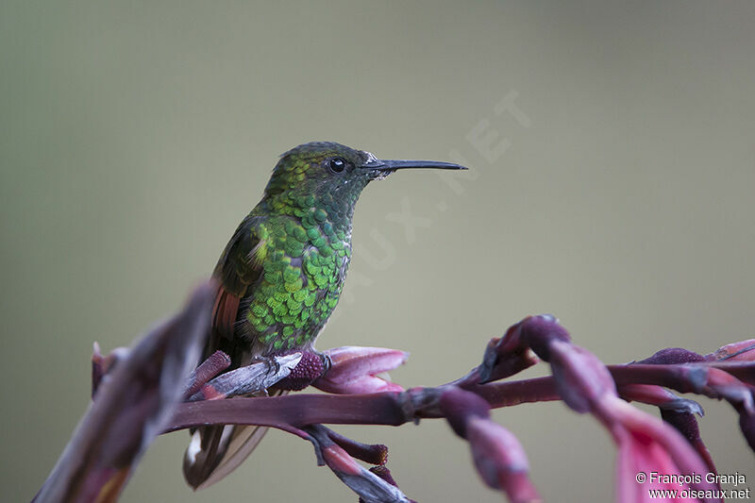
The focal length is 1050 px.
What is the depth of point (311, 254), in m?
0.201
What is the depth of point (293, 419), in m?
0.128
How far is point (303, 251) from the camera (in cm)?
20.0
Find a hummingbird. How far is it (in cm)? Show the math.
Pixel: (283, 277)
Edge pixels: (190, 484), (343, 147)
Size in the image = √((343 − 190)² + (484 − 147)²) = 370 px
Physical size ≈ 7.0 cm
Distance = focal length × physical size / size in the image = 1050 × 7.0 / 370 = 19.9 cm
